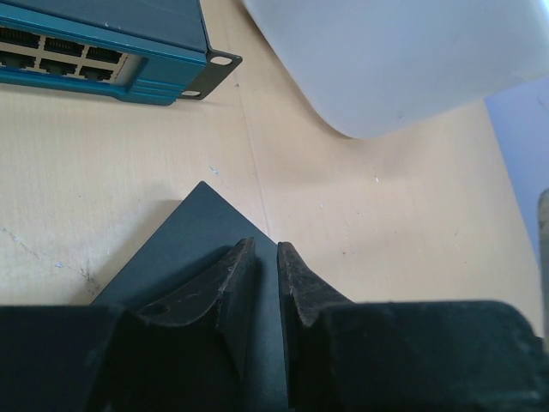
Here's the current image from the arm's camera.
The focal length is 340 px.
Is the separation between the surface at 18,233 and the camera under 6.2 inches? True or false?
true

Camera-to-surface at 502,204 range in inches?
Somewhere near 21.1 inches.

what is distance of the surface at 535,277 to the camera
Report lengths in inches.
I'd estimate 22.0 inches.

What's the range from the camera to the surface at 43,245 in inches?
Roughly 5.0 inches from the viewpoint.

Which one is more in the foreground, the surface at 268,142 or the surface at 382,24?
The surface at 382,24, it seems.

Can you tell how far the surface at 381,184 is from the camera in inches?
About 11.9 inches from the camera.

